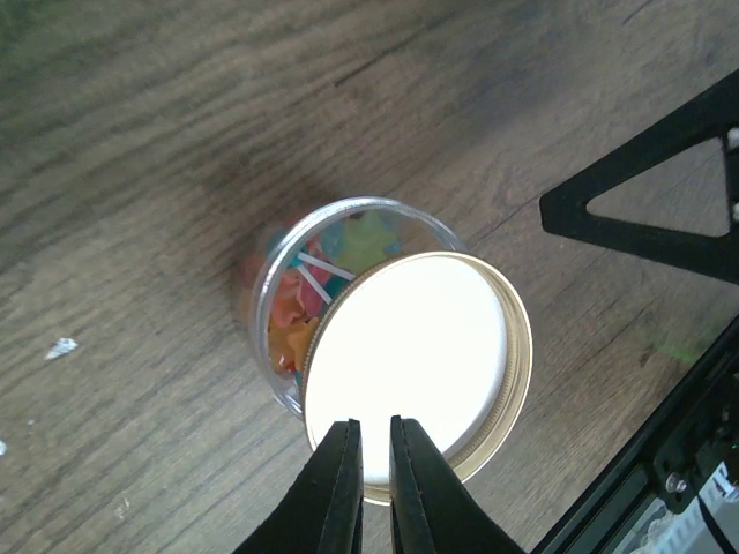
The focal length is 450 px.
> What distance is pixel (x=254, y=87) from the camera at?
(A) 0.184 m
(B) 0.493 m
(C) 0.301 m
(A) 0.184 m
> What distance is pixel (x=404, y=369) from the camera at?
(A) 0.149 m
(B) 0.291 m
(A) 0.149 m
> What distance is pixel (x=83, y=418) from the camera at?
(A) 0.376 m
(B) 0.171 m
(B) 0.171 m
> What distance is pixel (x=154, y=236) from the camera at?
(A) 0.360 m
(B) 0.174 m
(B) 0.174 m
